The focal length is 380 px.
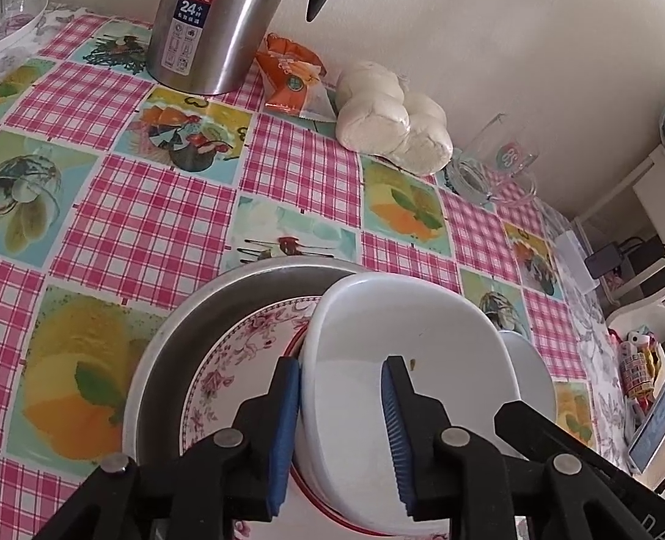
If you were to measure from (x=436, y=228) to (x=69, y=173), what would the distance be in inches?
14.90

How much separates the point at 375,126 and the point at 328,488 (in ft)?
1.22

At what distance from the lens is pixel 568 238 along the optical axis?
56.7 centimetres

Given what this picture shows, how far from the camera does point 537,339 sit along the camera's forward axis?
41.4 centimetres

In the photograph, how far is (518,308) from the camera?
0.42 metres

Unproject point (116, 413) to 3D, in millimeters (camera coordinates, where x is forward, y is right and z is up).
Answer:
(186, -130, -86)

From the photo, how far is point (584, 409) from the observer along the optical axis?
0.39 m

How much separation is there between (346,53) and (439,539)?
0.57m

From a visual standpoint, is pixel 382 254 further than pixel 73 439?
Yes

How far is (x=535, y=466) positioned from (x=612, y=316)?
2.227 ft

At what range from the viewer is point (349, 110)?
0.38 metres

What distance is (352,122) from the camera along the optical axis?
0.39m

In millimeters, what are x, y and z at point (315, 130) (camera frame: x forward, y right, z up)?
(415, -21, 162)

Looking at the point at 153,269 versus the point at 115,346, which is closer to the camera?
the point at 115,346

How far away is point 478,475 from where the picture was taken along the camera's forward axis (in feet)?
0.20

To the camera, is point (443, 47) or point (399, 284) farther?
point (443, 47)

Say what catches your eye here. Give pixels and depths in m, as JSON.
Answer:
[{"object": "floral plate", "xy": [241, 371], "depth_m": 0.202}]

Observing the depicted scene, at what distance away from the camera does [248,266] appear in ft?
0.71
